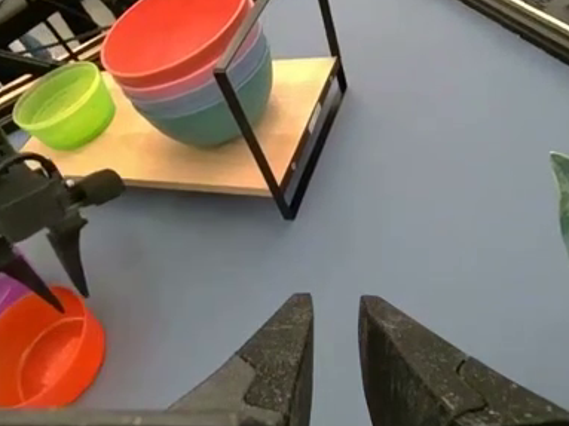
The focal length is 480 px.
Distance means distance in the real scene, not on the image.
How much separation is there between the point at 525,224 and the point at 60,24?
0.996m

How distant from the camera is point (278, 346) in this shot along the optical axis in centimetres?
7.7

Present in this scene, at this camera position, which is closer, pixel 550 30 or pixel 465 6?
pixel 550 30

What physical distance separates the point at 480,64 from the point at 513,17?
69 millimetres

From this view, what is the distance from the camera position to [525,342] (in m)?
0.334

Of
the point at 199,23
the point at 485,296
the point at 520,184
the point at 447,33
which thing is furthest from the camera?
the point at 447,33

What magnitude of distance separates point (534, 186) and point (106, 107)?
480 millimetres

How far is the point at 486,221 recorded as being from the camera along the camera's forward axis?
40.3cm

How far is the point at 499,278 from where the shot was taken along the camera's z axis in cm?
36.8

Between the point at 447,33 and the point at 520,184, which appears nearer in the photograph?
the point at 520,184

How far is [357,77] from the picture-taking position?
1.880 feet

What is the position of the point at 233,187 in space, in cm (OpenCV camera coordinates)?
(-4.8, -2.4, 46.1)

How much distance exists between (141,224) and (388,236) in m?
0.278

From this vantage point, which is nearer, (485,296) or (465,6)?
(485,296)

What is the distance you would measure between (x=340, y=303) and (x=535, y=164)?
21.4cm

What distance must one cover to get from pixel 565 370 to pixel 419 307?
108mm

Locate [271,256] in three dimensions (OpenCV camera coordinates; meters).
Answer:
(-0.012, 0.041, 0.454)

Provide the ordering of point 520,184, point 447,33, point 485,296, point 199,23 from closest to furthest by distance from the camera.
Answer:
1. point 485,296
2. point 520,184
3. point 199,23
4. point 447,33

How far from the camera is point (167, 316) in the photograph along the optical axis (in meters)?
0.452

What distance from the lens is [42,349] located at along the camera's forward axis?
0.476 meters

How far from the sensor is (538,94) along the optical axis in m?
0.468

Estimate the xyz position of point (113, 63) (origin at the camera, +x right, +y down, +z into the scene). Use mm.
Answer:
(-155, -136, 441)

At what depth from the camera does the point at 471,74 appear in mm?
514
